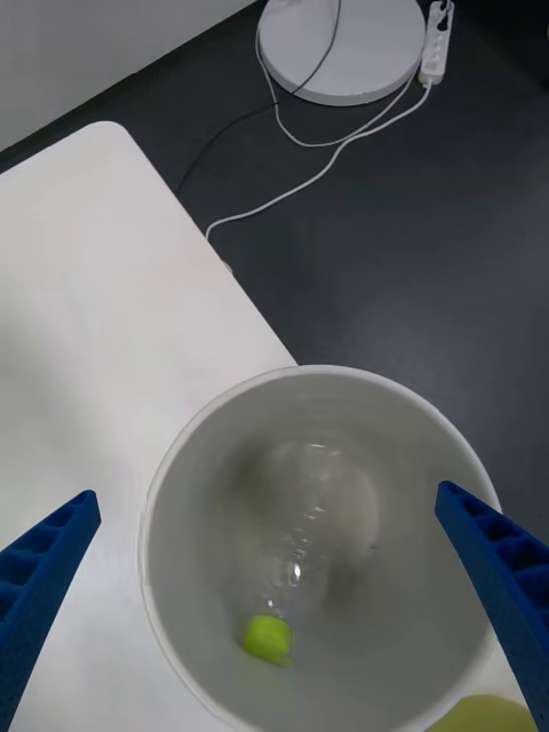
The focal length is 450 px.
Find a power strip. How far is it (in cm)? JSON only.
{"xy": [439, 26], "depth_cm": 151.6}
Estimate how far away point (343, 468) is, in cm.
47.6
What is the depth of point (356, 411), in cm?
33.3
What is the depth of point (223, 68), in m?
1.552
